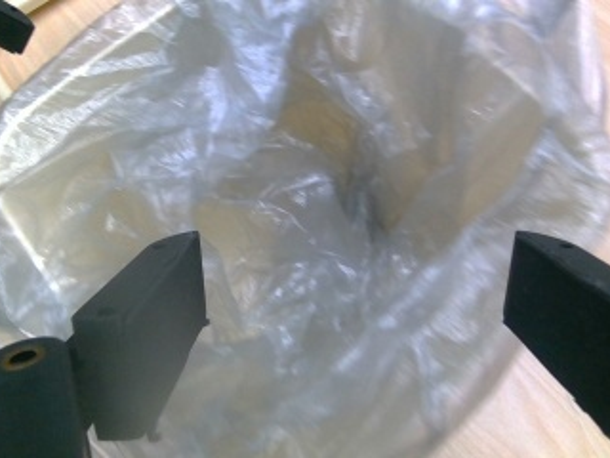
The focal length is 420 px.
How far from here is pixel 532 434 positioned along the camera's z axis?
237 mm

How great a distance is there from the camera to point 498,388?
24.5 cm

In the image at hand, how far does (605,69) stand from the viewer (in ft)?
1.00

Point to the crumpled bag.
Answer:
(315, 237)

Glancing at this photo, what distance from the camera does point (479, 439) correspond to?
23.7cm

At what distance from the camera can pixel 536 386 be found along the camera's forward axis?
245 mm

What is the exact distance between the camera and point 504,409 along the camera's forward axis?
0.791ft
